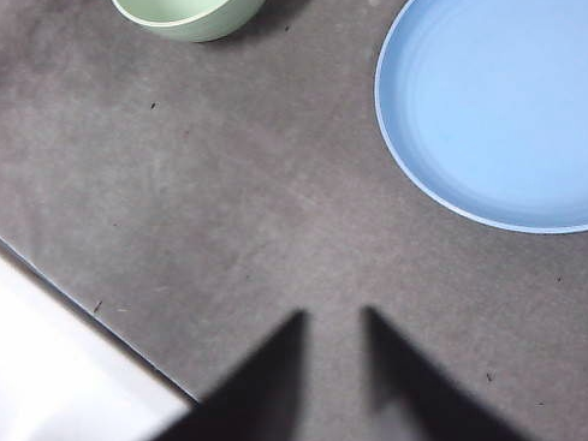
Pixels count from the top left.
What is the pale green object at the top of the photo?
A bowl
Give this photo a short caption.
Robot gripper above a tabletop with dishes
What depth would a depth sensor at the camera report for the blue plate at x=546, y=77? Use cm.
32.8 cm
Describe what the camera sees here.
A light blue plate and a pale green bowl sit on a grey surface, both cut off by the edges of the photo. Two dark, blurry gripper fingers reach in from the bottom. A white area shows in the lower left corner, and a few tiny dark specks are scattered over the grey surface.
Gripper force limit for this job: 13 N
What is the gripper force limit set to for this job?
The gripper force limit is set to 13 N.
